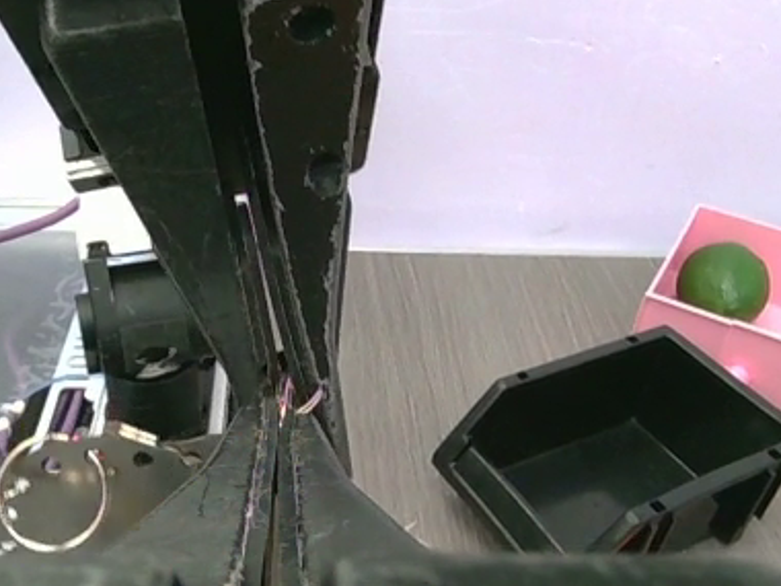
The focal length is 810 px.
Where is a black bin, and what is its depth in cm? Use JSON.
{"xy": [619, 447], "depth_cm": 54.7}
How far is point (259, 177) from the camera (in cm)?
15.8
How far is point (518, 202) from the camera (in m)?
0.781
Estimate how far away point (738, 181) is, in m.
0.770
